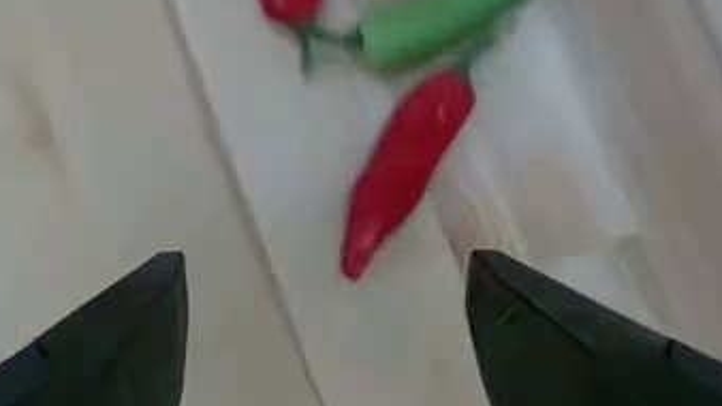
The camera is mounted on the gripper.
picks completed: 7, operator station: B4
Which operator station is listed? Station B4
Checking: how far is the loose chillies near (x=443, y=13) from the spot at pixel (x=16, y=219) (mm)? 127 mm.
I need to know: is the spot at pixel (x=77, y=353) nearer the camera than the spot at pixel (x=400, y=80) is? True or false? True.
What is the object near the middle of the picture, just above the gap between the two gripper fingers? It is a red chilli pepper.
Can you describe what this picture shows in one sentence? A blurry view past two dark gripper fingers shows red and green chilli peppers lying on a pale surface.
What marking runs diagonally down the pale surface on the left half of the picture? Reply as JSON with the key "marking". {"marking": "thin dark line"}
